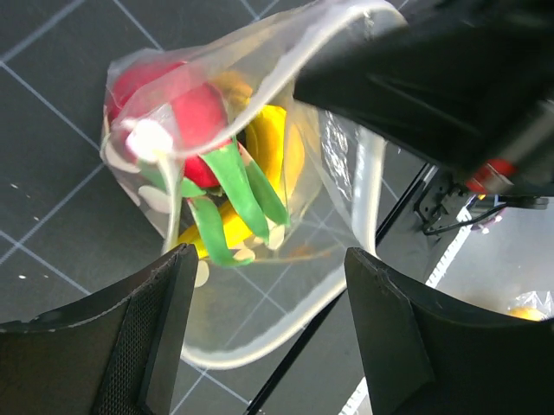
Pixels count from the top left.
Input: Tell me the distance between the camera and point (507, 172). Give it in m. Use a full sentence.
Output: Relative to the camera, point (507, 172) sits at a depth of 0.129 metres.
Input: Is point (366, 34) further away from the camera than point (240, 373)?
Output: No.
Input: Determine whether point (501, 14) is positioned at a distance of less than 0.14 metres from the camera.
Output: Yes.
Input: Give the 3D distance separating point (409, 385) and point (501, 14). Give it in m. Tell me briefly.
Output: The 3D distance between point (409, 385) and point (501, 14) comes to 0.106 metres.
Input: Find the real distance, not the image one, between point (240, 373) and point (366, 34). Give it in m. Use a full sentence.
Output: A string stretched from point (240, 373) to point (366, 34) would measure 0.362 metres.
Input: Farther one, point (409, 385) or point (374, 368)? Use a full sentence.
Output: In terms of distance to the camera, between point (409, 385) and point (374, 368) the larger belongs to point (374, 368).
